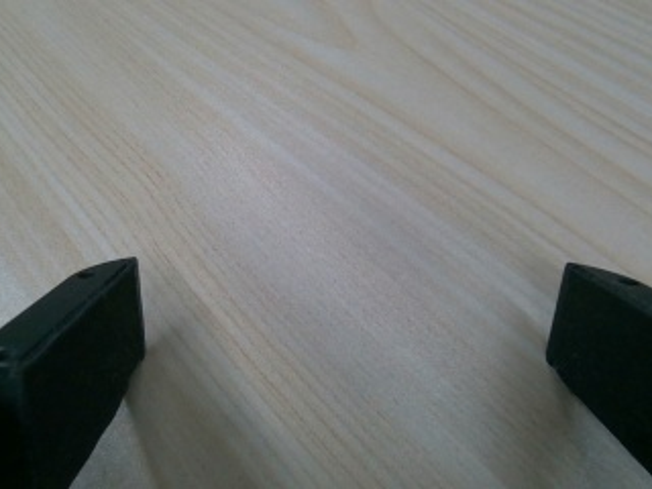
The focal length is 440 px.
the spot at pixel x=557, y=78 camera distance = 141 mm
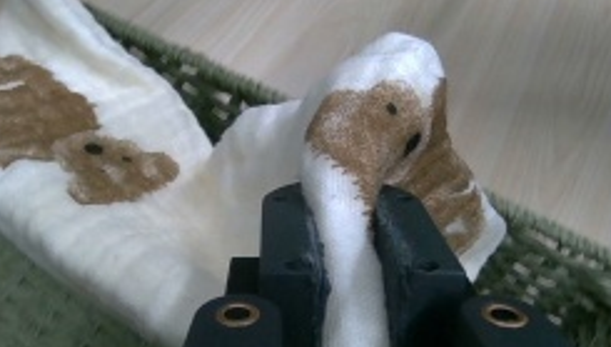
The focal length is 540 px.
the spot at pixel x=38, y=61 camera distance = 158 mm
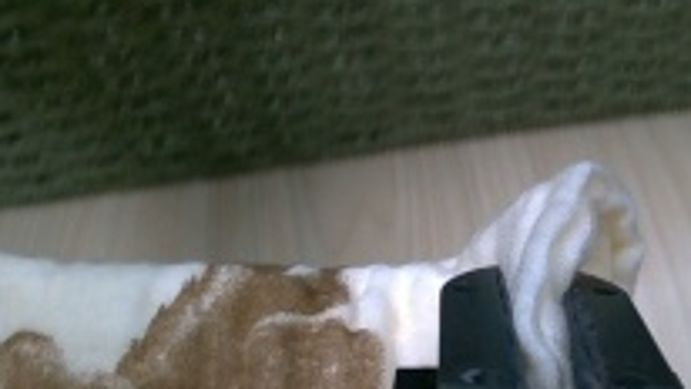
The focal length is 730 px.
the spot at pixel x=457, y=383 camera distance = 74 mm
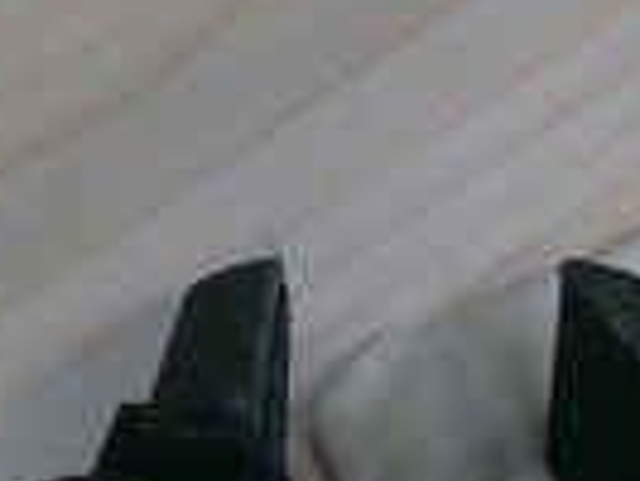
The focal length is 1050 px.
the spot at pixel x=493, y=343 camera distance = 103 mm
